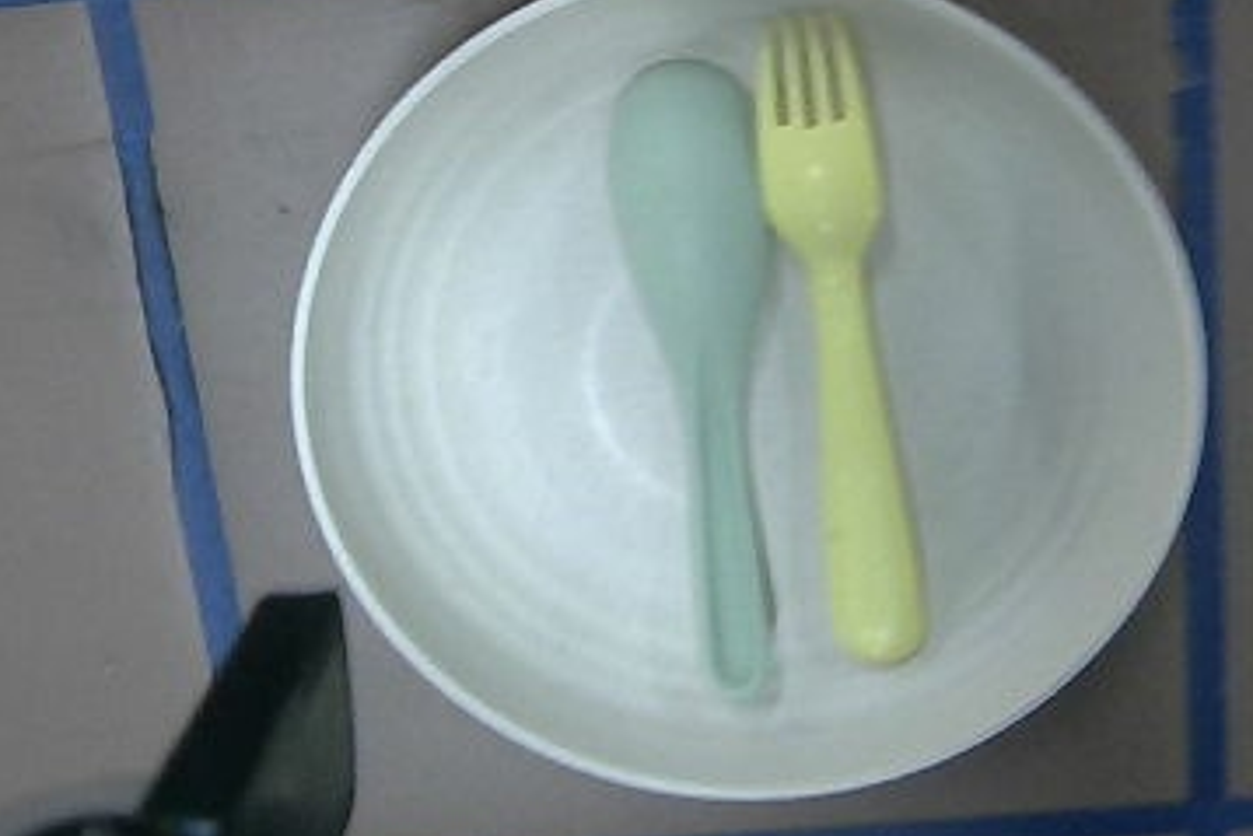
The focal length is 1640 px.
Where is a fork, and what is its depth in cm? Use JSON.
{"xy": [817, 134], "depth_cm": 34.7}
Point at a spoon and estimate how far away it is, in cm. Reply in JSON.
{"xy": [684, 180], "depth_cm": 36.0}
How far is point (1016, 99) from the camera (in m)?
0.365
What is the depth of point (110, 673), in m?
0.404
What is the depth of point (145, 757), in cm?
41.1
